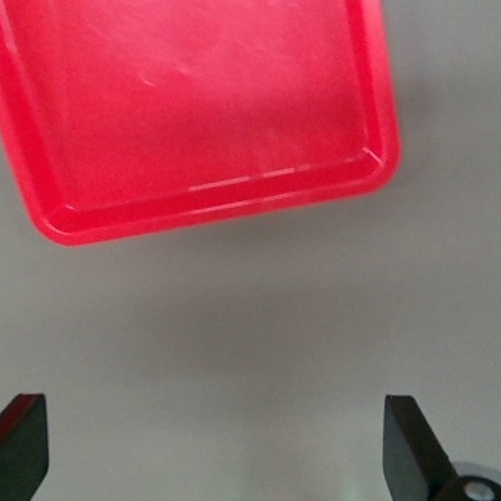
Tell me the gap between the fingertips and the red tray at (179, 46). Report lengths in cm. About 37.2 centimeters.
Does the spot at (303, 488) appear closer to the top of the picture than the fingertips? No.
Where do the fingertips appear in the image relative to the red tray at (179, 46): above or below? Below.
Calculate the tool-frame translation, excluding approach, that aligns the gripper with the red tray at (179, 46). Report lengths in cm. 5.3 centimeters left, 15.7 centimeters up.
